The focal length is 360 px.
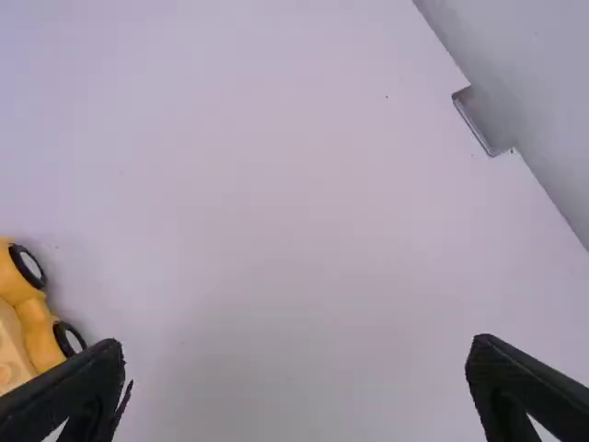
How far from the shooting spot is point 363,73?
0.973ft

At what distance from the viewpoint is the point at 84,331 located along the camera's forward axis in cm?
20.1

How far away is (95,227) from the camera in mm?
217

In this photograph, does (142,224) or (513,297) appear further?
(513,297)

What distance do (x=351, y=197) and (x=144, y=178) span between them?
141 millimetres

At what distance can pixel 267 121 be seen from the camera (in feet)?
0.865

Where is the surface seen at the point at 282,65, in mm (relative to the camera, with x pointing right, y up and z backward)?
(-11, 124, -280)

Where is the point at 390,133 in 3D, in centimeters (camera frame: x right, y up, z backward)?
(7.5, 7.2, -28.6)

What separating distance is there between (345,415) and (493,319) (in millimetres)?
130

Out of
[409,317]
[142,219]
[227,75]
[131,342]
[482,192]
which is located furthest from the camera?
[482,192]

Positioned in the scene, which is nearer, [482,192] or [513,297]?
[513,297]

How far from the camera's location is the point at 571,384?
0.216 ft

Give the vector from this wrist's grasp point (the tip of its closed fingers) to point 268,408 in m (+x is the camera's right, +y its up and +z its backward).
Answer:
(-0.017, -0.073, -0.116)

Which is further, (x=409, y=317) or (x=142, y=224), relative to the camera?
(x=409, y=317)

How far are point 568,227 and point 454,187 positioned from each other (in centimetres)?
11.1

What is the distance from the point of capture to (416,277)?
255mm

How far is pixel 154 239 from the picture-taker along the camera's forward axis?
22.3 centimetres

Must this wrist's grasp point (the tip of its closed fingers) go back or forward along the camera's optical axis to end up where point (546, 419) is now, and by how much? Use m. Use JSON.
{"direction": "back", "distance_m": 0.028}

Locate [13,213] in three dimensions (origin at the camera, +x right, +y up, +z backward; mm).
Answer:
(-165, 7, -209)

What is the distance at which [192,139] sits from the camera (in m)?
0.247

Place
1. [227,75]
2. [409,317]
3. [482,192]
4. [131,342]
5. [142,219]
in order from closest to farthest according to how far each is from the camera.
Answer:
[131,342], [142,219], [409,317], [227,75], [482,192]

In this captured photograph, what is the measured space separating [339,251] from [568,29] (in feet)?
0.778

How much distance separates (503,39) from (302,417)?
0.335 meters

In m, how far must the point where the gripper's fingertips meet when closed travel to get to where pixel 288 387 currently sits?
0.137

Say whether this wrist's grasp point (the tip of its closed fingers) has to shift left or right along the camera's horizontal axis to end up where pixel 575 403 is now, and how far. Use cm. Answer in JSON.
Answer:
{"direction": "right", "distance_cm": 4.7}

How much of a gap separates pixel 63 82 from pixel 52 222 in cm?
9.7

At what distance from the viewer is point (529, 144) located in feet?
1.059
